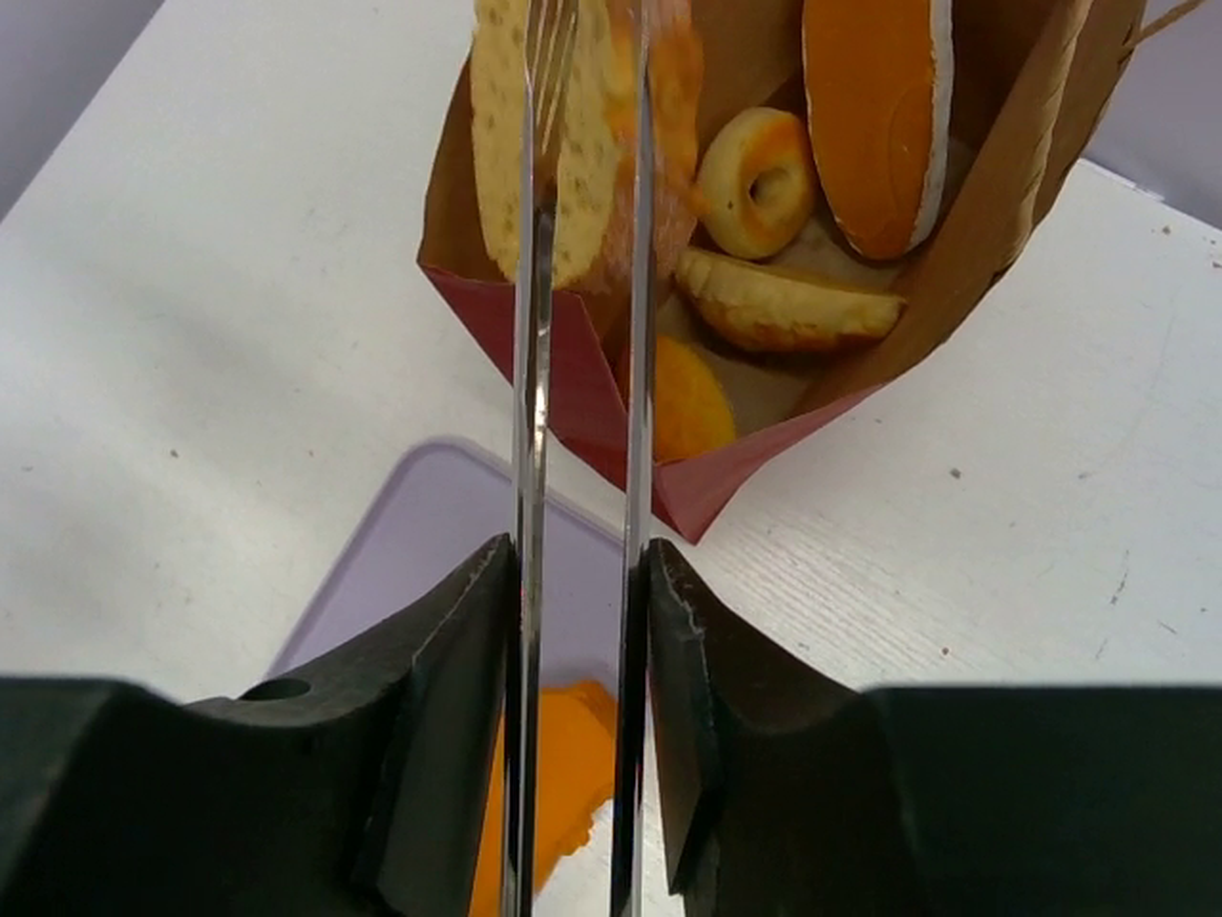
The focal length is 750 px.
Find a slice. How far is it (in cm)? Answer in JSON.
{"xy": [766, 306], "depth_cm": 41.6}
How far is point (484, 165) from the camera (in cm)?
24.0
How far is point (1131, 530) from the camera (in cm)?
43.8
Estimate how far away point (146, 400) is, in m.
0.54
